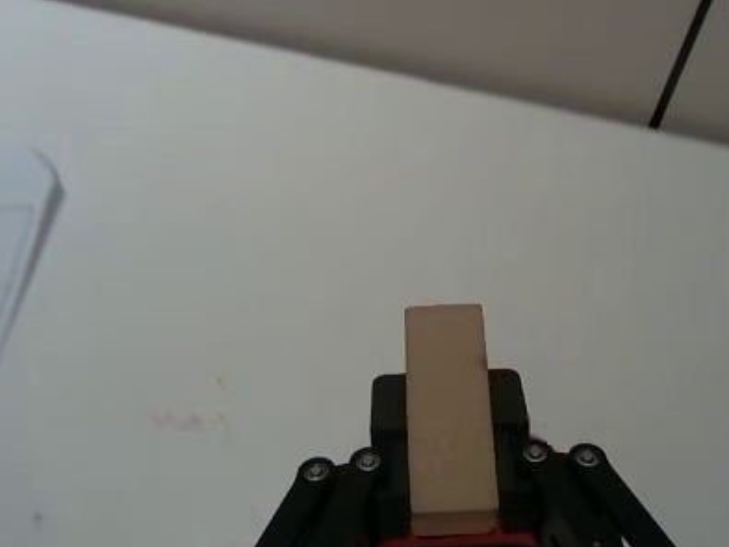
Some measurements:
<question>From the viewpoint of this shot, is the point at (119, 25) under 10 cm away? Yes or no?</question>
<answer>No.</answer>
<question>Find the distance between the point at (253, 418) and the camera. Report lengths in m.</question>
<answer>0.247 m or so.</answer>
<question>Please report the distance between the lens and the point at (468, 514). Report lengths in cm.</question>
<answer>Looks like 14.8 cm.</answer>
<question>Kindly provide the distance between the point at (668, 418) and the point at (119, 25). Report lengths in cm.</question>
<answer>Roughly 29.8 cm.</answer>
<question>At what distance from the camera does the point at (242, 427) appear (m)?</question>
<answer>It's roughly 0.245 m from the lens.</answer>
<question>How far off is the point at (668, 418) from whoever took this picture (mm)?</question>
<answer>Its depth is about 246 mm.</answer>
